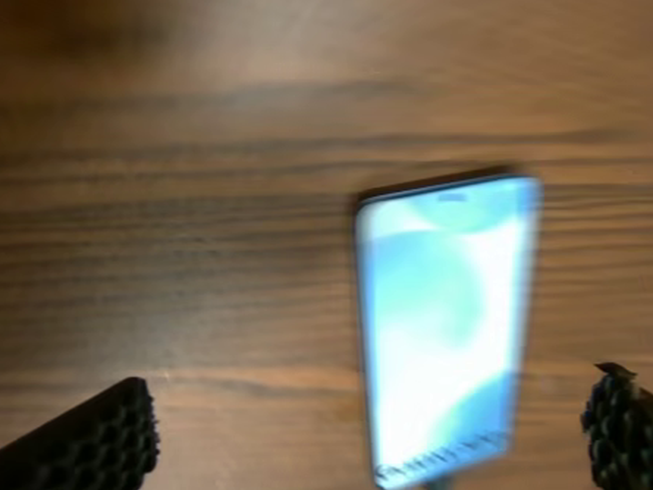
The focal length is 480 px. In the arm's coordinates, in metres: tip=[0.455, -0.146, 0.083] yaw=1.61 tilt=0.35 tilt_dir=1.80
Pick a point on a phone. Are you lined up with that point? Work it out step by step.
Phone: pixel (446, 233)
Where the gripper would land: (272, 240)
Gap right in the image ≈ 0.066 m
Gap up in the image ≈ -0.002 m
Image right, in the arm's axes = (cos(yaw), sin(yaw)) = (cos(1.61), sin(1.61)) = (-0.039, 0.999)
Image up, in the arm's axes = (-sin(yaw), cos(yaw)) = (-0.999, -0.039)
Move = gap right * image right + gap up * image up = 0.066 * (-0.039, 0.999) + (-0.002) * (-0.999, -0.039) = (-0.001, 0.066) m
Goal = tip + move = (0.455, -0.146) + (-0.001, 0.066) = (0.454, -0.080) m
Distance to move = sqrt((-0.001)^2 + 0.066^2) = 0.066 m
Lined up (within 0.02 m)? 0.066 >= 0.02, so no
